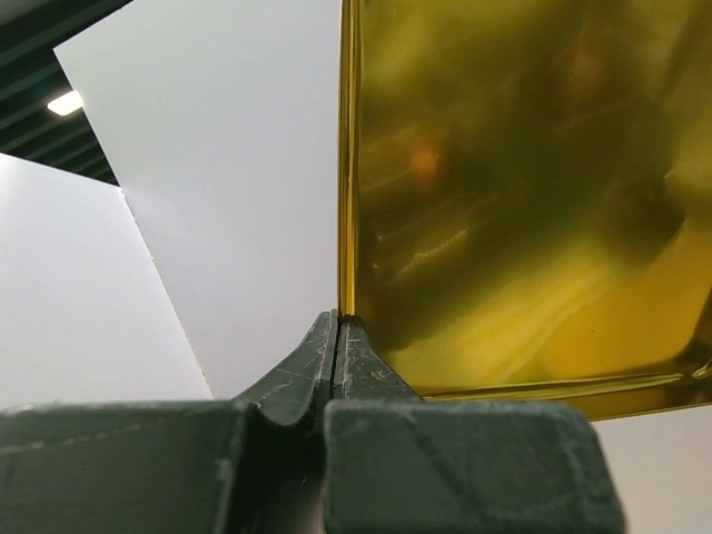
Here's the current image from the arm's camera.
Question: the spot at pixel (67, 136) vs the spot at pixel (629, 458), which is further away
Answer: The spot at pixel (67, 136).

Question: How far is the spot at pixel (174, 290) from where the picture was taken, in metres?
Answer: 0.73 metres.

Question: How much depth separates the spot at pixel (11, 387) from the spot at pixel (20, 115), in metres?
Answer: 1.91 metres.

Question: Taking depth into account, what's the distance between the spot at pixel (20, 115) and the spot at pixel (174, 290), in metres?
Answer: 2.34 metres.

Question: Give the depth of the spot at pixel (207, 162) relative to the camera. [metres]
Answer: 0.71 metres.

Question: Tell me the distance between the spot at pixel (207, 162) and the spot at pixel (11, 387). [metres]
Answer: 0.44 metres.

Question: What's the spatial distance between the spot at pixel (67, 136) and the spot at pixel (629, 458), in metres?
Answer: 3.16 metres.

